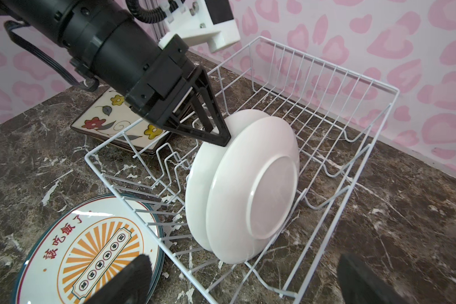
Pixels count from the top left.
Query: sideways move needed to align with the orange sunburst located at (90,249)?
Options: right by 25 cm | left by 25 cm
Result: left by 25 cm
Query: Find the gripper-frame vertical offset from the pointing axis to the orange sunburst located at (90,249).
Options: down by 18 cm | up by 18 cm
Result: down by 18 cm
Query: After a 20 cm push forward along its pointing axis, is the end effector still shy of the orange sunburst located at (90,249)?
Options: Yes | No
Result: No
